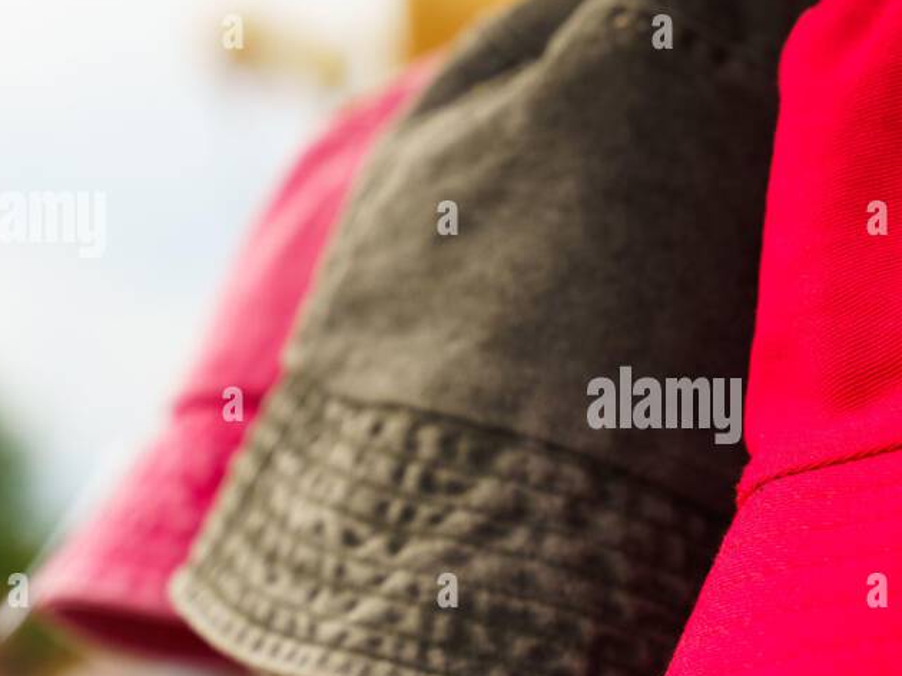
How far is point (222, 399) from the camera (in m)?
0.916
